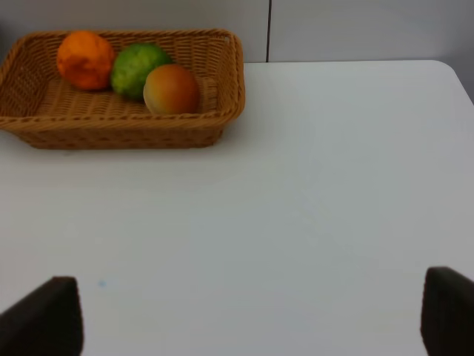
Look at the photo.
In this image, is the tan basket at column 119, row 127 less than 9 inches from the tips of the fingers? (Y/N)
N
